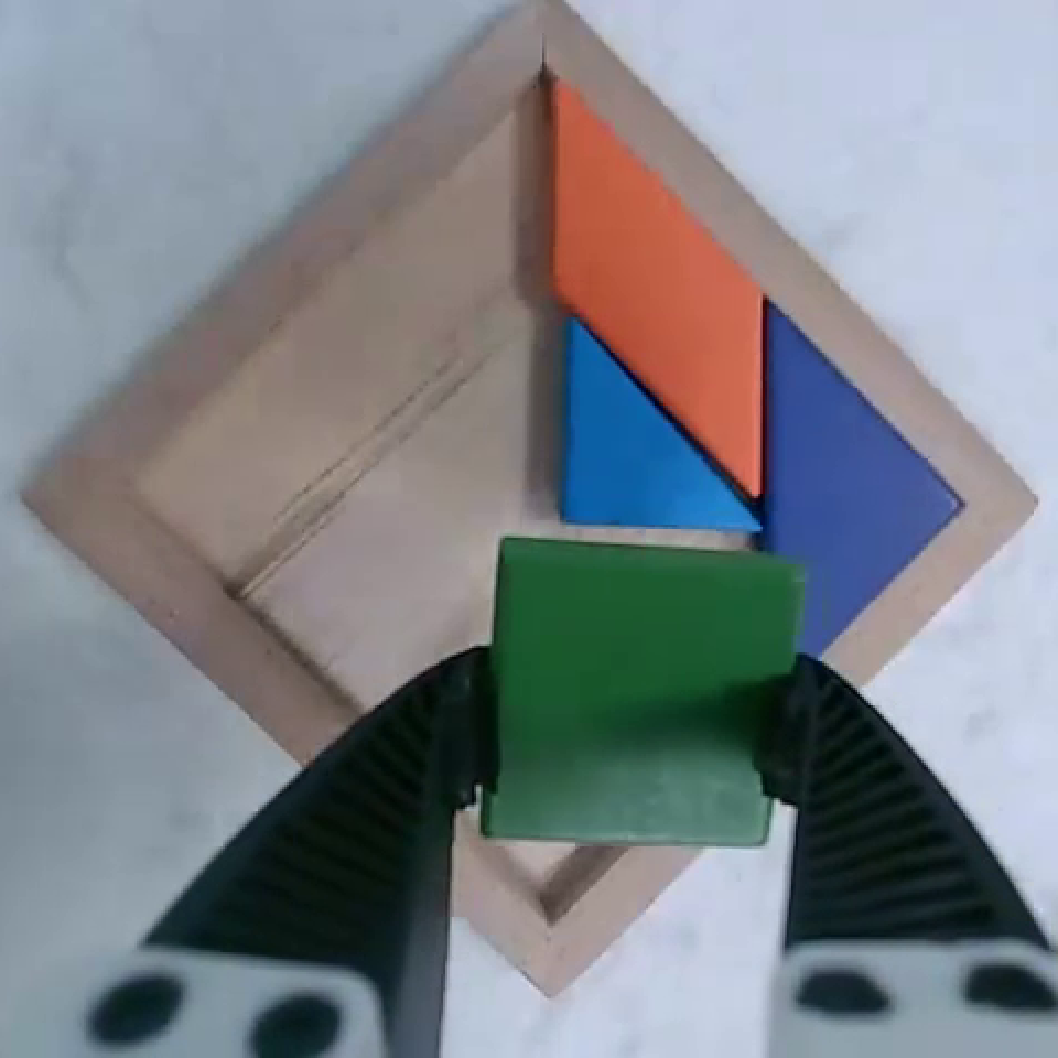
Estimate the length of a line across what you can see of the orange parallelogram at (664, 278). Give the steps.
Physical size ~ 2.3 cm
Edges: (602, 339), (710, 235)
Size in the image = sqrt((710 - 602)**2 + (339 - 235)**2) = 150 px
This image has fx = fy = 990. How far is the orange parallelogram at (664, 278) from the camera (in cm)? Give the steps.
Distance from the camera = focal length * physical size / size in the image = 990 * 2.3 / 150 = 15.2 cm
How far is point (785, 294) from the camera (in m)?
0.158
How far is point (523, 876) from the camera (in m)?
0.171
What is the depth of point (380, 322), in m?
0.160
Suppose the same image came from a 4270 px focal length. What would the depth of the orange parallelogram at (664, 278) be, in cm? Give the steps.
Distance from the camera = focal length * physical size / size in the image = 4270 * 2.3 / 150 = 65.5 cm
